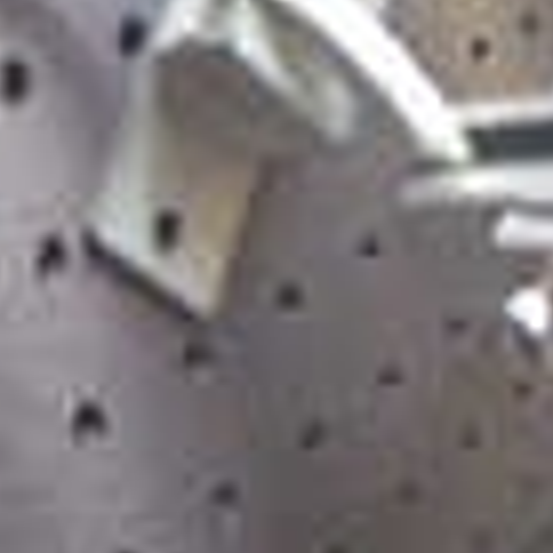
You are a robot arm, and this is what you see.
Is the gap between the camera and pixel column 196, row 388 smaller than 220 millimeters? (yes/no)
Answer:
yes
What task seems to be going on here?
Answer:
Unclear, no activity visible
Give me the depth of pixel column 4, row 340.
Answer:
145 millimeters
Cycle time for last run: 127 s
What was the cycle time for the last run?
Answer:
The last run's cycle time was 127 s.
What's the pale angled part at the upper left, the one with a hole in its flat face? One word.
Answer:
Bracket
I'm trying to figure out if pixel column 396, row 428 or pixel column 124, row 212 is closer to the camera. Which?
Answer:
pixel column 124, row 212
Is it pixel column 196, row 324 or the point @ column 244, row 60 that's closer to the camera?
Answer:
the point @ column 244, row 60
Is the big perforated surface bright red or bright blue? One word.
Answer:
Gray
